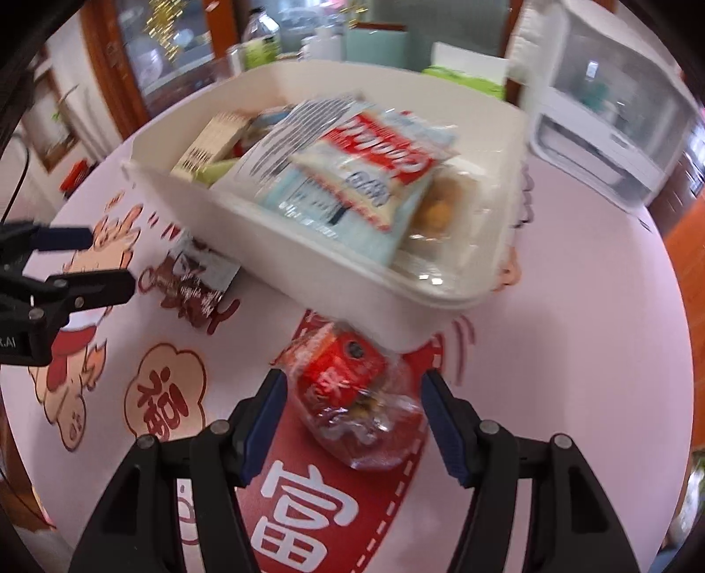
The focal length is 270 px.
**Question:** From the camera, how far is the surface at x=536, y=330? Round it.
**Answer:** Along the camera's viewing axis, the surface at x=536, y=330 is 6 inches out.

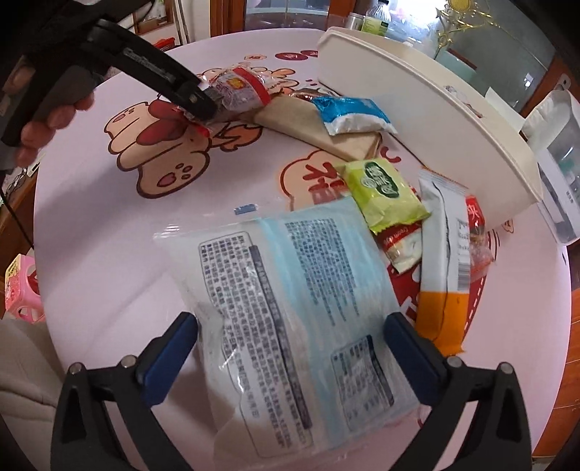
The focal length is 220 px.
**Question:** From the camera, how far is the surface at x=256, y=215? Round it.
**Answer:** Along the camera's viewing axis, the surface at x=256, y=215 is 6 inches out.

